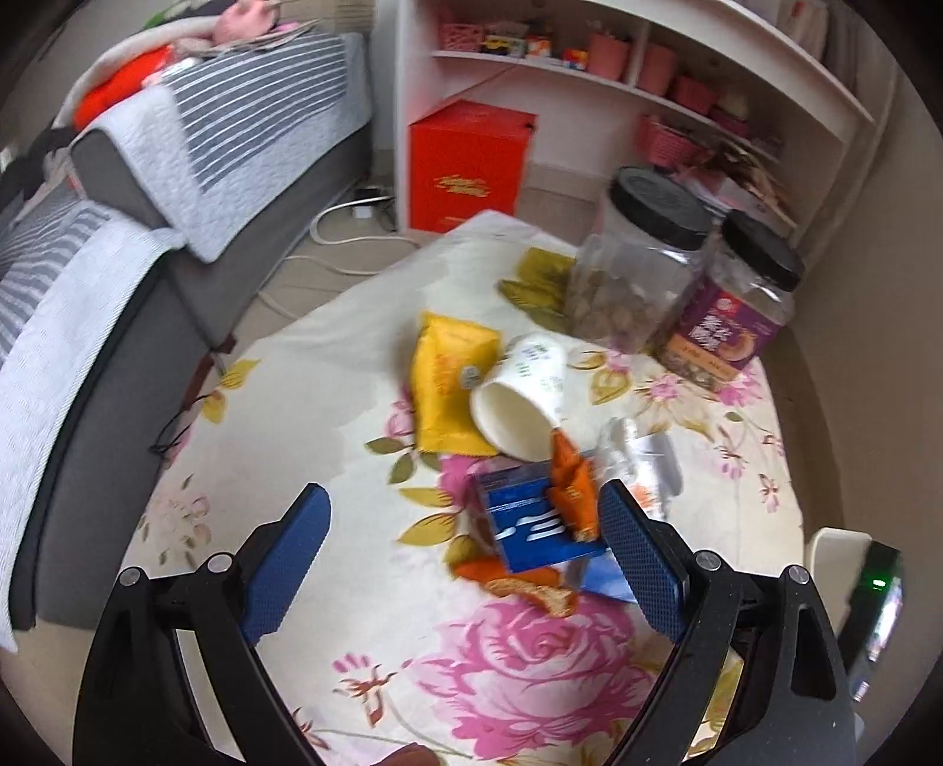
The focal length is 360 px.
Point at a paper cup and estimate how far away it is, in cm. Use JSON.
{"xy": [518, 402], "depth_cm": 23.8}
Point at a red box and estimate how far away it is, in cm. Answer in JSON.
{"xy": [466, 150], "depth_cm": 65.9}
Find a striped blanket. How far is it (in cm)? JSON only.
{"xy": [217, 139], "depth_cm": 36.8}
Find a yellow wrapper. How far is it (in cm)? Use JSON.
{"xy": [457, 352], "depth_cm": 30.4}
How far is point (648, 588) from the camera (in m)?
0.073
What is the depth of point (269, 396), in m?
0.286
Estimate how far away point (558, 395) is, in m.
0.259
